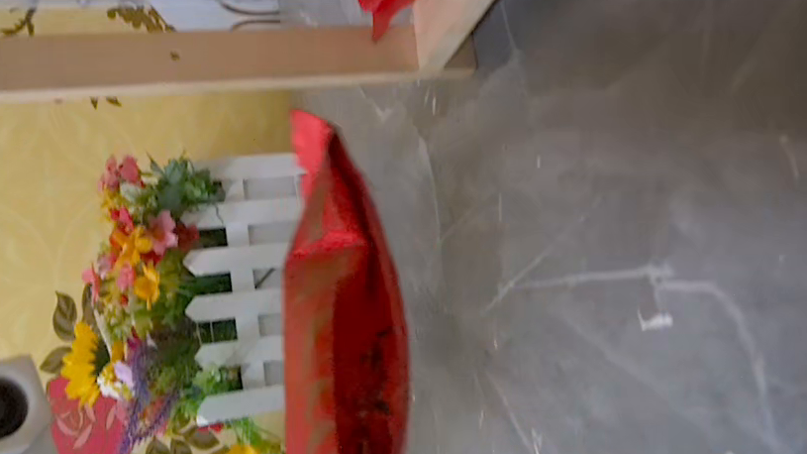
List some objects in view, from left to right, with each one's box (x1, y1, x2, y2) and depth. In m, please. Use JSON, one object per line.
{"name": "colorful artificial flower", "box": [96, 338, 133, 401], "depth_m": 0.538}
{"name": "white picket fence planter", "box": [185, 154, 303, 425], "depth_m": 0.564}

